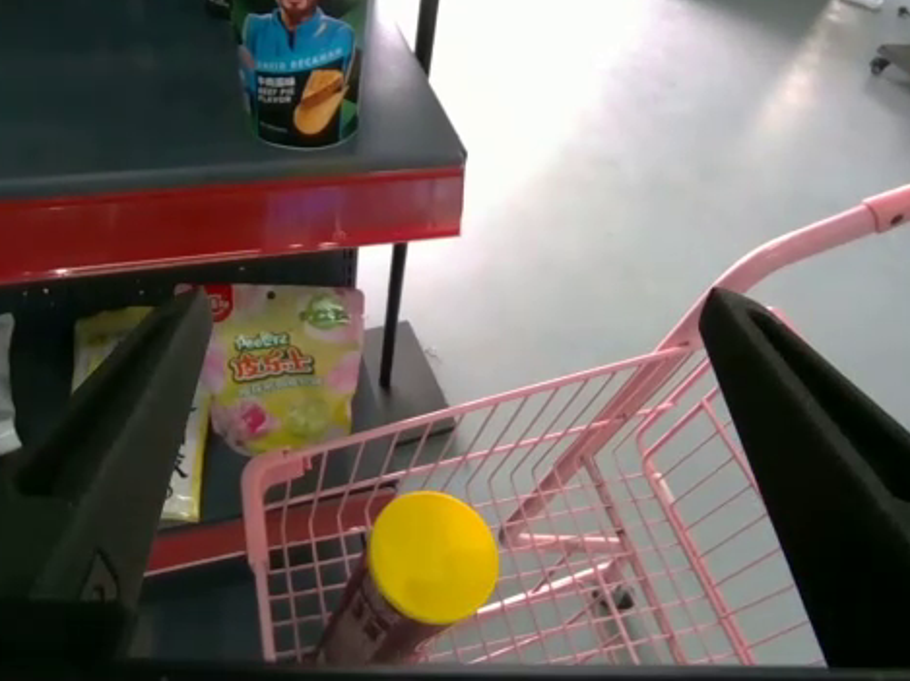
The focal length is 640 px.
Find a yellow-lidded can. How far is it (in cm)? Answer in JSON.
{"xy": [420, 584], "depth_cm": 31.8}
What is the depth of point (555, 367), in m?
1.495
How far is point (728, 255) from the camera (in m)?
1.776
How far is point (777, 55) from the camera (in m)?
2.544
